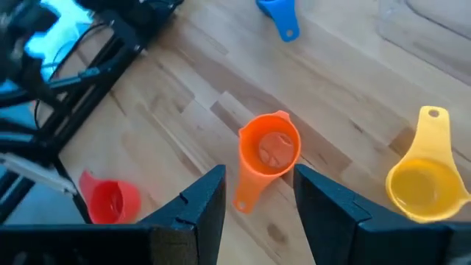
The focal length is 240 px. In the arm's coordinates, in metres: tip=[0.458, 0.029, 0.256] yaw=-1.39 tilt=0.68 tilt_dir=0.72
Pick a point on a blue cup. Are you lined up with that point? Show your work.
Blue cup: at (280, 12)
Where the gripper would land if lowered vertically: (316, 181)
Offset right in the image: about -0.033 m
Offset up in the image: about 0.253 m
Image right, in the arm's axes = (cos(yaw), sin(yaw)) = (cos(-1.39), sin(-1.39)) = (0.180, -0.984)
Image up, in the arm's axes = (-sin(yaw), cos(yaw)) = (0.984, 0.180)
Move = offset right * image right + offset up * image up = -0.033 * (0.180, -0.984) + 0.253 * (0.984, 0.180) = (0.243, 0.078) m
Target = tip + move = (0.458, 0.029) + (0.243, 0.078) = (0.701, 0.107) m
Distance to move = sqrt(0.243^2 + 0.078^2) = 0.255 m
Lined up (within 0.02 m)? 0.255 >= 0.02, so no
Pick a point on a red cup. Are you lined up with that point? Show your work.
Red cup: at (110, 200)
Where the gripper would land if lowered vertically: (316, 181)
Offset right in the image: about -0.349 m
Offset up in the image: about -0.034 m
Image right, in the arm's axes = (cos(yaw), sin(yaw)) = (cos(-1.39), sin(-1.39)) = (0.180, -0.984)
Image up, in the arm's axes = (-sin(yaw), cos(yaw)) = (0.984, 0.180)
Move = offset right * image right + offset up * image up = -0.349 * (0.180, -0.984) + (-0.034) * (0.984, 0.180) = (-0.096, 0.337) m
Target = tip + move = (0.458, 0.029) + (-0.096, 0.337) = (0.362, 0.366) m
Distance to move = sqrt((-0.096)^2 + 0.337^2) = 0.350 m
Lined up (within 0.02 m)? 0.350 >= 0.02, so no
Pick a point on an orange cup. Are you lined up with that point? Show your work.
Orange cup: at (268, 153)
Where the gripper would land if lowered vertically: (316, 181)
Offset right in the image: about -0.068 m
Offset up in the image: about 0.044 m
Image right, in the arm's axes = (cos(yaw), sin(yaw)) = (cos(-1.39), sin(-1.39)) = (0.180, -0.984)
Image up, in the arm's axes = (-sin(yaw), cos(yaw)) = (0.984, 0.180)
Move = offset right * image right + offset up * image up = -0.068 * (0.180, -0.984) + 0.044 * (0.984, 0.180) = (0.031, 0.075) m
Target = tip + move = (0.458, 0.029) + (0.031, 0.075) = (0.489, 0.104) m
Distance to move = sqrt(0.031^2 + 0.075^2) = 0.081 m
Lined up (within 0.02 m)? 0.081 >= 0.02, so no
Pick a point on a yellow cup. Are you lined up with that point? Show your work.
Yellow cup: at (425, 179)
Where the gripper would land if lowered vertically: (316, 181)
Offset right in the image: about 0.133 m
Offset up in the image: about 0.003 m
Image right, in the arm's axes = (cos(yaw), sin(yaw)) = (cos(-1.39), sin(-1.39)) = (0.180, -0.984)
Image up, in the arm's axes = (-sin(yaw), cos(yaw)) = (0.984, 0.180)
Move = offset right * image right + offset up * image up = 0.133 * (0.180, -0.984) + 0.003 * (0.984, 0.180) = (0.027, -0.130) m
Target = tip + move = (0.458, 0.029) + (0.027, -0.130) = (0.485, -0.101) m
Distance to move = sqrt(0.027^2 + (-0.130)^2) = 0.133 m
Lined up (within 0.02 m)? 0.133 >= 0.02, so no
